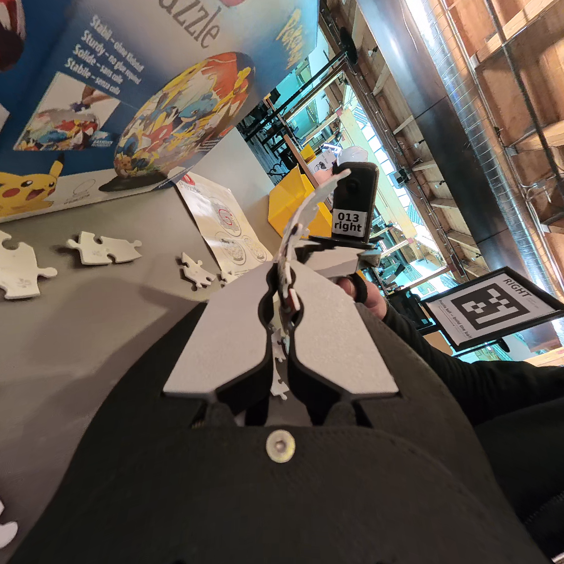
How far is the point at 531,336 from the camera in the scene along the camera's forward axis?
14.125 feet

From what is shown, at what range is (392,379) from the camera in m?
0.066

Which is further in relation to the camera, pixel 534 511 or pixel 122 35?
pixel 534 511

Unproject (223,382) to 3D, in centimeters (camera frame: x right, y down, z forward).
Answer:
(-1.6, 2.8, 6.5)

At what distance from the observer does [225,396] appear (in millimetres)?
64

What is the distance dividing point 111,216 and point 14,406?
0.131 m

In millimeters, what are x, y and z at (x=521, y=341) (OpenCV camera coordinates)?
(4534, 1122, 4484)

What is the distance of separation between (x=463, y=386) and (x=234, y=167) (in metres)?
0.576

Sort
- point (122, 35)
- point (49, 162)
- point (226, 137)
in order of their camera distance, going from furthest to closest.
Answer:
point (226, 137) > point (49, 162) > point (122, 35)

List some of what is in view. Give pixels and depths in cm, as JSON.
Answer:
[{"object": "framed marker sign", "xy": [494, 308], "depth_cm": 78.6}, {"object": "grey table", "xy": [91, 335], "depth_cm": 12.8}, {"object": "puzzle box", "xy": [91, 91], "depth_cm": 9.0}, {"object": "leaflet", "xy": [226, 226], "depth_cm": 32.9}]

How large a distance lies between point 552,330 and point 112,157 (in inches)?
251.01

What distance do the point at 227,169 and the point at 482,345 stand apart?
5866 mm

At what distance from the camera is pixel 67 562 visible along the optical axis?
0.118 ft

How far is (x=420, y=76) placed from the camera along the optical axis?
3.123 m

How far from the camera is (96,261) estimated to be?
14.8 centimetres

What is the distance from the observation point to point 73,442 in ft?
0.334

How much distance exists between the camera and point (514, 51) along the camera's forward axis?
8.131ft

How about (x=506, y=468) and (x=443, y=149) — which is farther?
(x=443, y=149)
